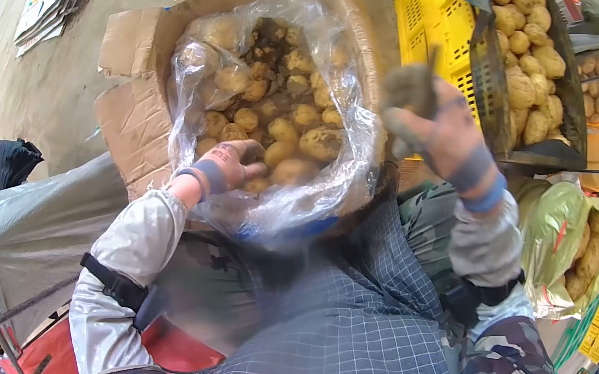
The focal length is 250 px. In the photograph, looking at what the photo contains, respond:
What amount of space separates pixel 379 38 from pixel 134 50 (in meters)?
0.837

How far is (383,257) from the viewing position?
0.437m

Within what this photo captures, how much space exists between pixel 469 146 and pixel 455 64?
1.351ft

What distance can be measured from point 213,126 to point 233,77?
13.0cm

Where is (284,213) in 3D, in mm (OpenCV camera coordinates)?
(-22, 41, 380)

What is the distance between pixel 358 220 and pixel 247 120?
38.0cm

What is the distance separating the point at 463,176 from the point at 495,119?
252 millimetres

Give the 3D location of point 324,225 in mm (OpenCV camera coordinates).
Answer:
(42, 66, 419)

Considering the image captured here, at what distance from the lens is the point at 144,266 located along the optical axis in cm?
25.1

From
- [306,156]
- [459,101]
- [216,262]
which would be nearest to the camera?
[459,101]

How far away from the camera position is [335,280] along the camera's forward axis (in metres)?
0.406

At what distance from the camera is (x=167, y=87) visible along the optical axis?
460 mm

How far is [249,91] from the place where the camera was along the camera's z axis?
1.719 ft

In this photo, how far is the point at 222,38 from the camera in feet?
1.433

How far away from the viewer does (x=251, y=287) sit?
394 millimetres

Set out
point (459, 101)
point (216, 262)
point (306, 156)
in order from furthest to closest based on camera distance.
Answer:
point (306, 156) → point (216, 262) → point (459, 101)

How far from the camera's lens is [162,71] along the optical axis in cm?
44.5

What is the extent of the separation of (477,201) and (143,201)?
0.379 meters

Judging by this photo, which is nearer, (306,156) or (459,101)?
(459,101)

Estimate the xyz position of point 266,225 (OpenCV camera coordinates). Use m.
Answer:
(-0.050, 0.060, 0.381)

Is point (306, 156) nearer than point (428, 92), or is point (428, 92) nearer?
point (428, 92)

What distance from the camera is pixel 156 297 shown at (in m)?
0.269

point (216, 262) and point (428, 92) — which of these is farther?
point (216, 262)
